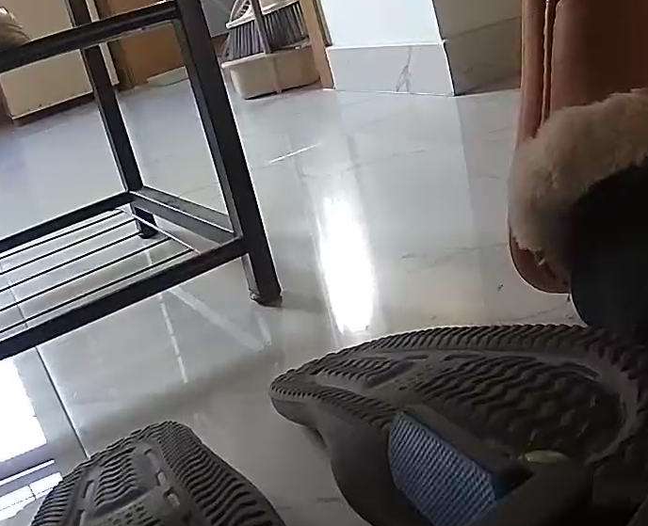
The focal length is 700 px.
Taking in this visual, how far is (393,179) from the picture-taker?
2.701 ft

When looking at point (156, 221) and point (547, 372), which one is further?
point (156, 221)

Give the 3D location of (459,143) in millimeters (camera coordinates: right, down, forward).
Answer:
(180, -153, 907)

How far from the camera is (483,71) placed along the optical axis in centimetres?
118.4

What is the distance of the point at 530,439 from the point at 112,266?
2.003 feet

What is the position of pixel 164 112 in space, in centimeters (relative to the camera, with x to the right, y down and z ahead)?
(-42.1, -40.6, 183.2)

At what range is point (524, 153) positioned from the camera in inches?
14.99

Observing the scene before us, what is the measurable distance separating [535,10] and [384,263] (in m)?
0.291

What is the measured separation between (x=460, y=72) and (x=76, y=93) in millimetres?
1838

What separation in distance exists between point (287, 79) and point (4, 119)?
65.43 inches

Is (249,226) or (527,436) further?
(249,226)

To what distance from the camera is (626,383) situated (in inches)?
9.59

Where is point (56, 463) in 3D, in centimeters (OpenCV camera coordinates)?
(-17.0, 13.3, 42.4)

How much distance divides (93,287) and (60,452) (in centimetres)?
30.1

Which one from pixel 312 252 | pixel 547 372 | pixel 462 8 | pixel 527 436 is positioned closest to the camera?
pixel 527 436

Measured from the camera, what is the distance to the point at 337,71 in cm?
141.1

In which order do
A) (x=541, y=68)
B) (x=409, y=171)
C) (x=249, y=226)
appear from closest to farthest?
(x=541, y=68) < (x=249, y=226) < (x=409, y=171)

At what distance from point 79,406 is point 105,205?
0.363 m

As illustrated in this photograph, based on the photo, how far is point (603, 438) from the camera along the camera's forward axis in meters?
0.219

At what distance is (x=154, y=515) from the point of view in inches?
10.39

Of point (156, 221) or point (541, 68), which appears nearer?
point (541, 68)

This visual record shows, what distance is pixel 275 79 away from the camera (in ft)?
5.178

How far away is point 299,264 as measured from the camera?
65.4 cm
